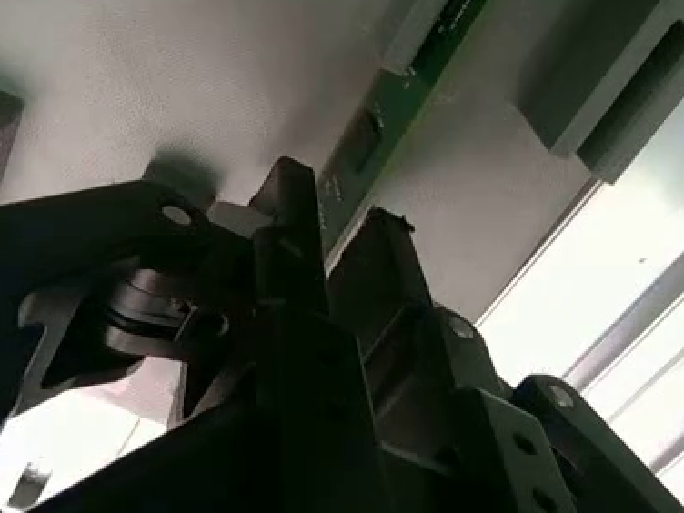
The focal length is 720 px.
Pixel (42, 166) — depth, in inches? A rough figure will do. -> It's roughly 6 in from the lens.
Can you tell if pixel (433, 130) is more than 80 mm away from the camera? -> Yes.
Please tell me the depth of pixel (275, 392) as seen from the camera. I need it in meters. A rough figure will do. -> That's 0.08 m.
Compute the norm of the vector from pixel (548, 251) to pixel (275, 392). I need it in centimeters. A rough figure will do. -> Around 12 cm.
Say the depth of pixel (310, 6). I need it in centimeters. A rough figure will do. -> I'd estimate 14 cm.
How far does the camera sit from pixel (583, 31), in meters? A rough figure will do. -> Roughly 0.15 m.
